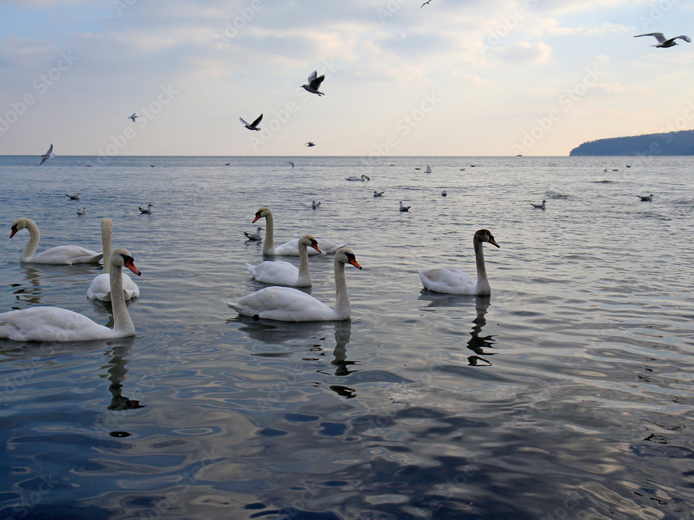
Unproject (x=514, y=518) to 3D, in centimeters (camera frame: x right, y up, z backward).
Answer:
(105, -162, -348)

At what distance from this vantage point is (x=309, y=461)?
13.3 ft

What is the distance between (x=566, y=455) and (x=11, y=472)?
4.03 metres

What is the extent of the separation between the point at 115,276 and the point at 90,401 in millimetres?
2293

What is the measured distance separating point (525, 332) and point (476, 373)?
5.90 feet

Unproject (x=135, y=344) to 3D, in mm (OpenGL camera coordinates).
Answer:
(-2534, -1020, -6634)

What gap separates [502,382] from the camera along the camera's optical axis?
18.5 feet

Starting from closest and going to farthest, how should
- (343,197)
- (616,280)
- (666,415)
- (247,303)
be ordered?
(666,415) < (247,303) < (616,280) < (343,197)

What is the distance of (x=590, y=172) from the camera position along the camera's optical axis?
7999 cm

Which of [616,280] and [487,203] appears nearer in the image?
[616,280]

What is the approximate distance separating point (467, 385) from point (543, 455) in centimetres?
141

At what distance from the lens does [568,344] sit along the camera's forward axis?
269 inches

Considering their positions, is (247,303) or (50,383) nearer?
(50,383)

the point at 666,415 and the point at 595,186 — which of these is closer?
the point at 666,415

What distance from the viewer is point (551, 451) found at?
4277 millimetres

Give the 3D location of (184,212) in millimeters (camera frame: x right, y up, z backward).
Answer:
(-7250, 2140, -24741)

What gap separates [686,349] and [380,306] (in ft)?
13.6

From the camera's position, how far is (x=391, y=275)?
1124cm

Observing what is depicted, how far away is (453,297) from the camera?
30.9 ft

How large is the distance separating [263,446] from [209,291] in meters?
5.66

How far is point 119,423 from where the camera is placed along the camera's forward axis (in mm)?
4618

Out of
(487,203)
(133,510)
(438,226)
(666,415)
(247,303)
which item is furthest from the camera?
(487,203)

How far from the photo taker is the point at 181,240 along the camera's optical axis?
51.9 ft
